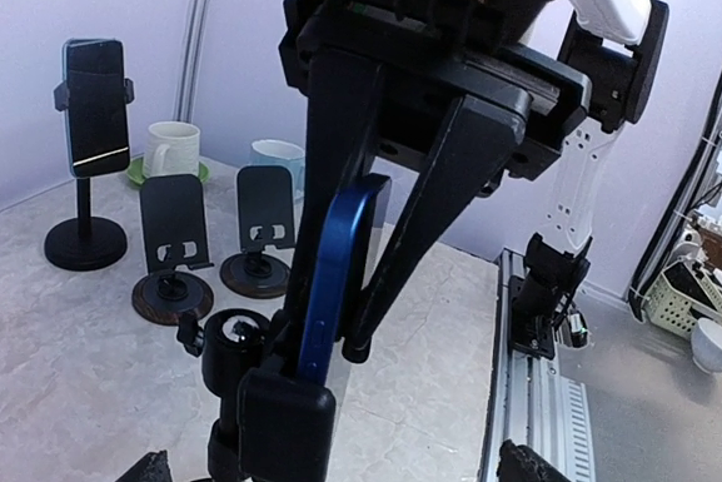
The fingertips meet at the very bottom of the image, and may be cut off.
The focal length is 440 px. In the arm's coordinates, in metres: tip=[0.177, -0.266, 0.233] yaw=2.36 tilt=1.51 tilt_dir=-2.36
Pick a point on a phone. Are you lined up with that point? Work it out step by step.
Phone: at (343, 238)
Where the gripper would land if lowered vertically: below the image
Error right in the image ~ -0.007 m
Error up in the image ~ 0.038 m
Image right, in the arm's axes = (cos(yaw), sin(yaw)) = (cos(2.36), sin(2.36)) = (-0.710, 0.704)
Image up, in the arm's axes = (-sin(yaw), cos(yaw)) = (-0.704, -0.710)
Move = error right * image right + error up * image up = -0.007 * (-0.710, 0.704) + 0.038 * (-0.704, -0.710) = (-0.022, -0.032) m
Target = tip + move = (0.177, -0.266) + (-0.022, -0.032) = (0.155, -0.298) m
Length of the move = sqrt((-0.022)**2 + (-0.032)**2) = 0.039 m
Lined up (within 0.02 m)? 0.039 >= 0.02, so no
